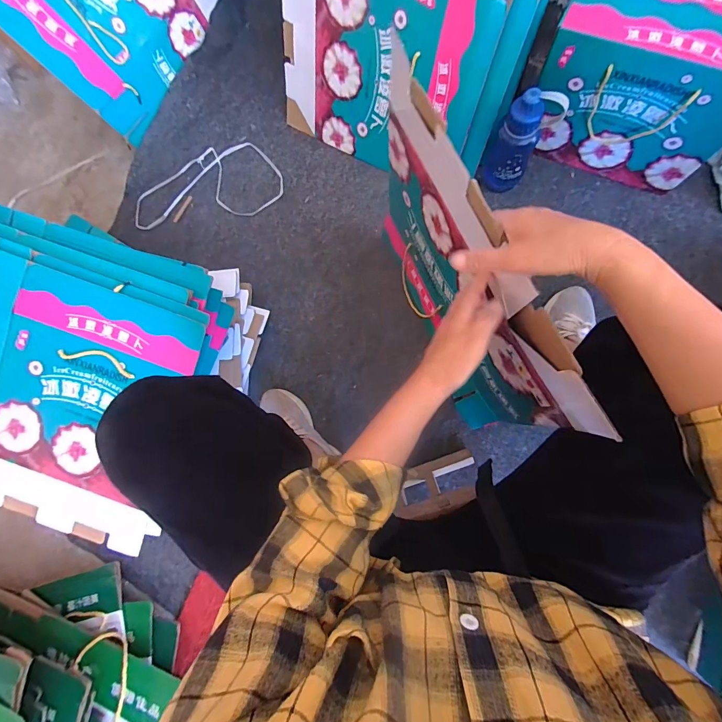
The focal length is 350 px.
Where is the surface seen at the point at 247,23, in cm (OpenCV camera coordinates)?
(-31.2, -92.5, 93.8)

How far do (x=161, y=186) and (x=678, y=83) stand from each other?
1.088 m

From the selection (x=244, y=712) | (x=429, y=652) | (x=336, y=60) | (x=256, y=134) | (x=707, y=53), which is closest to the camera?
(x=244, y=712)

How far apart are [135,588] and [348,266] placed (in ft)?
2.765

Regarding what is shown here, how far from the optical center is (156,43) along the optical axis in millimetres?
819

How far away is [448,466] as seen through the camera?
0.705 metres

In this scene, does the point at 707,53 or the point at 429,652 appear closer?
the point at 429,652

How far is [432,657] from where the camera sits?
228 mm

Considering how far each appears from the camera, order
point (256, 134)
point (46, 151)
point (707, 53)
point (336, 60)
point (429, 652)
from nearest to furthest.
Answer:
point (429, 652), point (707, 53), point (336, 60), point (256, 134), point (46, 151)

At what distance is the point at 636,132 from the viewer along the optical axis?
64.1 cm

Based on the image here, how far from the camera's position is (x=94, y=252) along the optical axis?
626mm

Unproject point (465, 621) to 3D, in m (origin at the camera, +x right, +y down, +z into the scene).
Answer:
(0.071, 0.177, 0.244)

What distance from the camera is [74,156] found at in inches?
40.52

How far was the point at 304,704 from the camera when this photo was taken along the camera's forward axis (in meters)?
0.189

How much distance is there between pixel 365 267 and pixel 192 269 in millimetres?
364

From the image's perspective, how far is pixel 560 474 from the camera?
407 mm

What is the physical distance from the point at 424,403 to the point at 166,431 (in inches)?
10.15

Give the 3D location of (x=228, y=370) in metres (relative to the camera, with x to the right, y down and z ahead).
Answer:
(-0.285, 0.018, 0.754)

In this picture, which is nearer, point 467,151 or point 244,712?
point 244,712

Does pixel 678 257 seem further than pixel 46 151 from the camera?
No

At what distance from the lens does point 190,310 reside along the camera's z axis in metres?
0.613

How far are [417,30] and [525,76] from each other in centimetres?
36.6

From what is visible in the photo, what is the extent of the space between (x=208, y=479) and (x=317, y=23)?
0.858 metres
